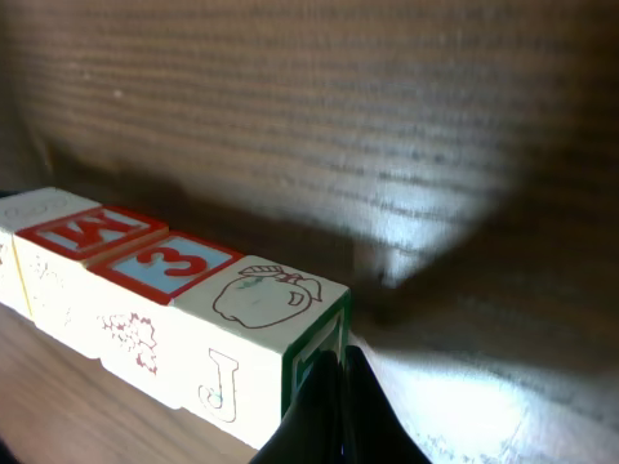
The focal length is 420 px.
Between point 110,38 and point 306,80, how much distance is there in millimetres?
63

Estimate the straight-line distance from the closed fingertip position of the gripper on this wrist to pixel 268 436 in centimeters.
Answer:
1.7

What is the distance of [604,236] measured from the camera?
6.8 centimetres

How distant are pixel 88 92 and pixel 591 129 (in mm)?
129

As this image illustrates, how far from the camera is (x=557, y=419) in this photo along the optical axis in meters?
0.083

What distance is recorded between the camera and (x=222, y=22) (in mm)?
94

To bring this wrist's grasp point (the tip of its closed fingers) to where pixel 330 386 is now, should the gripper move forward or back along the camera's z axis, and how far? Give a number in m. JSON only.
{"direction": "back", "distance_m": 0.021}

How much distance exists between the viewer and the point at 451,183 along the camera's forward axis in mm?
80

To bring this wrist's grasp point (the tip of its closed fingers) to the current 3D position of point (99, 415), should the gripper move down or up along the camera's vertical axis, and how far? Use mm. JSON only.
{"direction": "down", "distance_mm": 53}

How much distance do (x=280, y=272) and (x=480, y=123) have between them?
0.058 m

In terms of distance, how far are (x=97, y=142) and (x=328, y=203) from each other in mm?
82

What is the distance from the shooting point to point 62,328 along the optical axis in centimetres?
11.7

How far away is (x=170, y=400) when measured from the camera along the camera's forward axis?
0.336 feet

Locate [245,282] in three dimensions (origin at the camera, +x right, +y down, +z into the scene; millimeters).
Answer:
(-15, 12, 101)

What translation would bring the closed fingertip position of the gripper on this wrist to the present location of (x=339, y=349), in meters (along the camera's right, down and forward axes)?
(0.003, -0.006, 0.004)

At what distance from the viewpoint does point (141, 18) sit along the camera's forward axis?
0.348 ft

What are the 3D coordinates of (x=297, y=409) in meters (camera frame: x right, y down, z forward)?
(-0.002, 0.028, 0.066)

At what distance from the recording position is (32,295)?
0.391ft

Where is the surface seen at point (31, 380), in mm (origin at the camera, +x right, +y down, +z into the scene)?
(-151, 81, 234)

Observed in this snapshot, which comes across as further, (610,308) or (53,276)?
(53,276)

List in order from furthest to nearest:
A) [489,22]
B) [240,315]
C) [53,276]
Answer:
1. [53,276]
2. [240,315]
3. [489,22]

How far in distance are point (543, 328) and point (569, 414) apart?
0.020 metres

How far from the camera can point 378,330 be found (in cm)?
9.9

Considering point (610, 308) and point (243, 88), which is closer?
point (610, 308)

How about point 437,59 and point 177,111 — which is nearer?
point 437,59

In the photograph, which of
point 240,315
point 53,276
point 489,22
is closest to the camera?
point 489,22
